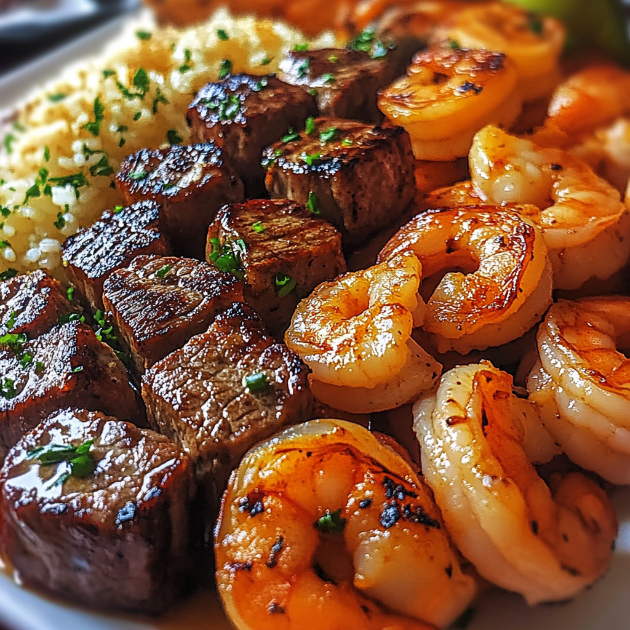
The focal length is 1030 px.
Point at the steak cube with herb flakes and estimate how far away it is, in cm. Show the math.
Position in the image: (226, 394)
Edge pixels: (182, 447), (272, 339)
Size in pixels = sqrt((272 - 182)**2 + (447 - 339)**2) = 141 px
Physical size ~ 2.9 cm
Distance from the camera = focal length * physical size / size in pixels = 1030 * 2.9 / 141 = 21.2 cm
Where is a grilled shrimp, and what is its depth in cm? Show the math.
Position in the image: (510, 489)
Edge pixels: (440, 381), (578, 591)
Size in pixels = sqrt((578 - 440)**2 + (591 - 381)**2) = 251 px
Physical size ~ 4.9 cm
Distance from the camera = focal length * physical size / size in pixels = 1030 * 4.9 / 251 = 20.1 cm
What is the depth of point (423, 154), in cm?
27.4
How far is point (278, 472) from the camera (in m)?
0.198
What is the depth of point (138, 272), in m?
0.235
